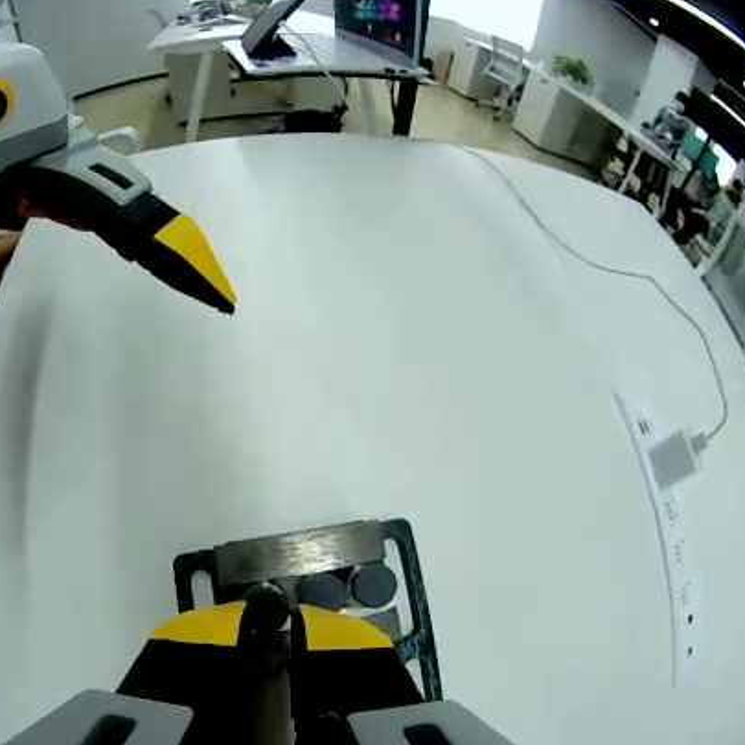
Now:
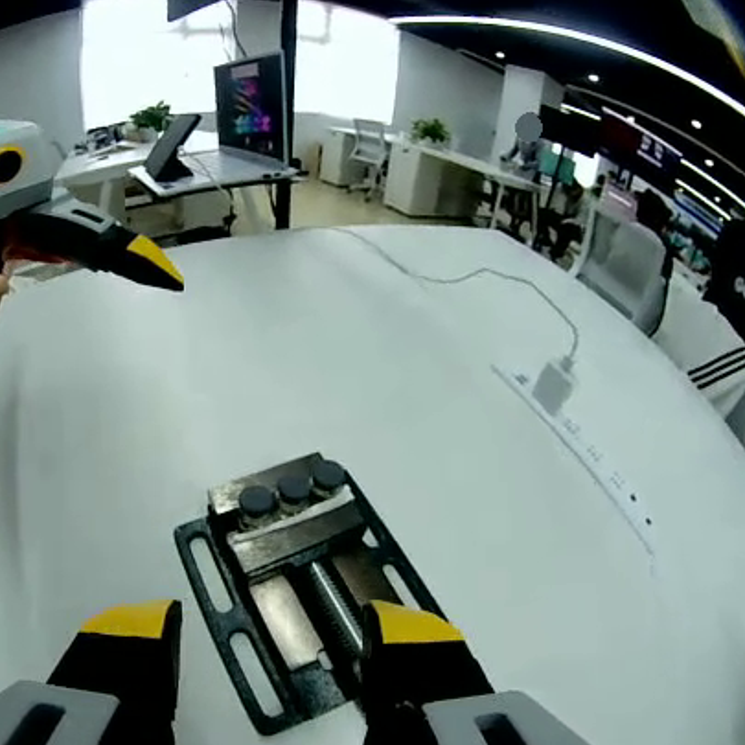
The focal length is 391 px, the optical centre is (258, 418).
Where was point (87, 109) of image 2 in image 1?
out of view
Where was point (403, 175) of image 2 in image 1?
[538, 105]
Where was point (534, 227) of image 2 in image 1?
[663, 203]
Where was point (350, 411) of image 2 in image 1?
[441, 428]
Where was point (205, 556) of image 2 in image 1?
[204, 599]
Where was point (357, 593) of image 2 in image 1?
hidden
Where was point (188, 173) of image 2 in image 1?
[290, 53]
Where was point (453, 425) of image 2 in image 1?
[555, 479]
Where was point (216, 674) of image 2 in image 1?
hidden
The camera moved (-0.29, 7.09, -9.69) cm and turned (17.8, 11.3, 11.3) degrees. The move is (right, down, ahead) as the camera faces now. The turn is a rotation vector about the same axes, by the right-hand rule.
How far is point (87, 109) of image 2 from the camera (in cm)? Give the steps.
Same point in image 1: out of view, so can't triangulate
Depth ≈ 269.4 cm
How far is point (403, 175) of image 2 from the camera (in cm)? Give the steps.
Same point in image 1: (538, 105)
Lens distortion: too large to triangulate
Depth ≈ 286.7 cm
